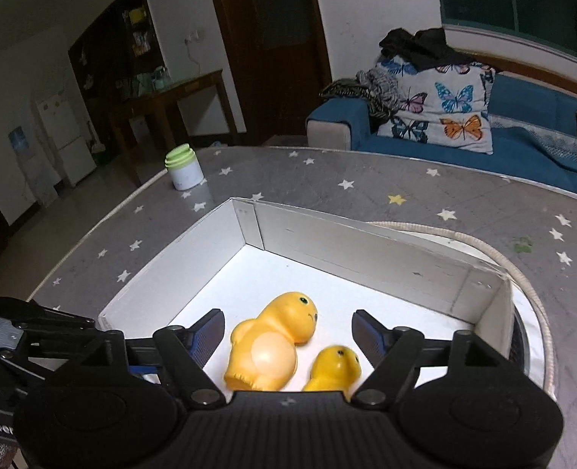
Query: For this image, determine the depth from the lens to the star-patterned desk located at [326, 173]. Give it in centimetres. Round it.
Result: 41
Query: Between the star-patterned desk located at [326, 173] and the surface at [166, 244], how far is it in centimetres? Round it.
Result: 25
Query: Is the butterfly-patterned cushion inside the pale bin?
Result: No, it's on the sofa.
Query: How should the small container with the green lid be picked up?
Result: Grip it gently around its sides and lift it straight up, keeping it upright.
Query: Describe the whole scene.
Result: A pale open bin holding yellow-orange rounded objects sits on a dark surface patterned with stars, with black gripper parts in the foreground. A small container stands near the bin. Behind them are a blue sofa with a cushion and dark fabric on it, and a wooden table farther back.
